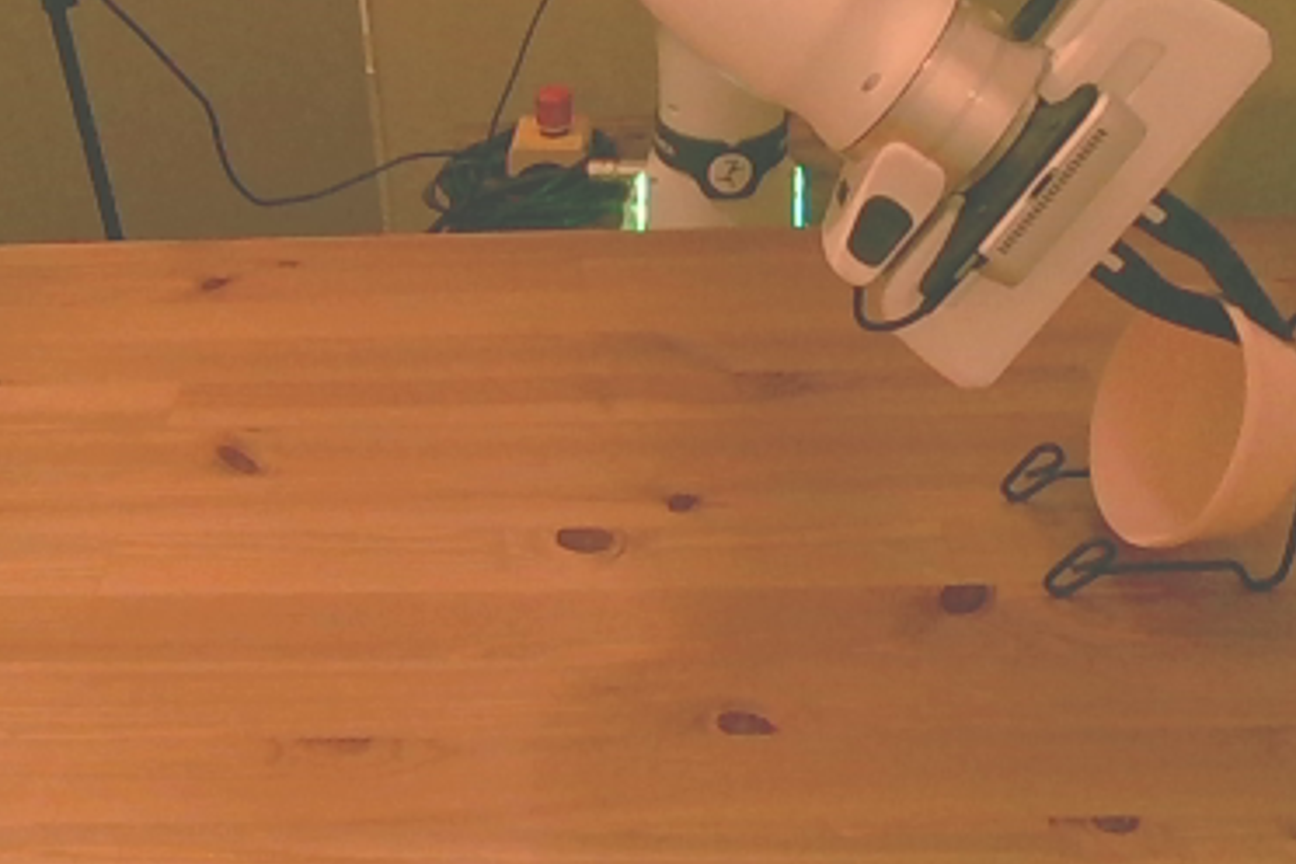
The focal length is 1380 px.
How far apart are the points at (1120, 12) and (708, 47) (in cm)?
17.1
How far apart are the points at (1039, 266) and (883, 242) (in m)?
0.074
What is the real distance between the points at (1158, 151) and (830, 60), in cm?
15.0
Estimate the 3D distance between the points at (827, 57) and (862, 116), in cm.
3.0
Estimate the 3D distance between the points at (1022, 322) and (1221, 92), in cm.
12.6
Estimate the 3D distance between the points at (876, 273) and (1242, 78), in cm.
16.9
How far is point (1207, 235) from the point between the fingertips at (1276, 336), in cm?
6.5
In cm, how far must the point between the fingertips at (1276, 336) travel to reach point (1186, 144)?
11.0
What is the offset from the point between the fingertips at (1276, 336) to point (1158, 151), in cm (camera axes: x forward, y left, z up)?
-3.8, 7.2, 7.9
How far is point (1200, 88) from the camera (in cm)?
58.4
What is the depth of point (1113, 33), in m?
0.581
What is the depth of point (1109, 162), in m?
0.599
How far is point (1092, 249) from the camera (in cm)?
61.3
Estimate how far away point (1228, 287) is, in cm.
61.7
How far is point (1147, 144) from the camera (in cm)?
59.4
